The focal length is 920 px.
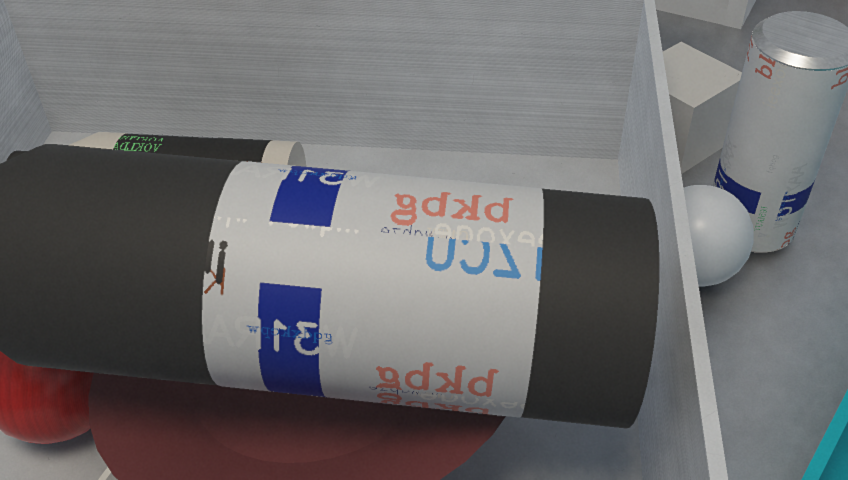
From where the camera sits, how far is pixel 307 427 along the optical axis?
0.392 m

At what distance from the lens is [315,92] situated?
59.3cm

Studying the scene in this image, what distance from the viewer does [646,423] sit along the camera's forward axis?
16.91 inches

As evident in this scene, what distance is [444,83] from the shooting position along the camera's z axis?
57.8 cm

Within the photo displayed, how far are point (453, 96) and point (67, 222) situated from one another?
0.310 m

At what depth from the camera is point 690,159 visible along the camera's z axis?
0.594 meters

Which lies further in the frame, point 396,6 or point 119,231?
point 396,6

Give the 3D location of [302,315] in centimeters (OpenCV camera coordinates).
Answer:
(-4.2, 2.6, 31.6)

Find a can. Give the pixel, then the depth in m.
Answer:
(783, 120), 0.475 m

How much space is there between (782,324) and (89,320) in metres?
0.362

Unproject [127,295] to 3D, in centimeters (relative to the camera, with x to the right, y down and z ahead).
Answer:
(-10.3, 1.9, 31.9)

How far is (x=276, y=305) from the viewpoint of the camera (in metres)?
0.316

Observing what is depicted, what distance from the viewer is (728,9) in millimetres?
719

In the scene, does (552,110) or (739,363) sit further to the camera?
(552,110)

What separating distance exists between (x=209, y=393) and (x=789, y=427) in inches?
11.08

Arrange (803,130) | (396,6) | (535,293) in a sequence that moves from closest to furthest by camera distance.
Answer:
(535,293) < (803,130) < (396,6)

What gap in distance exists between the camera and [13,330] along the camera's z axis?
33.0 centimetres

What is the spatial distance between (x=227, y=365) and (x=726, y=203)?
0.291m
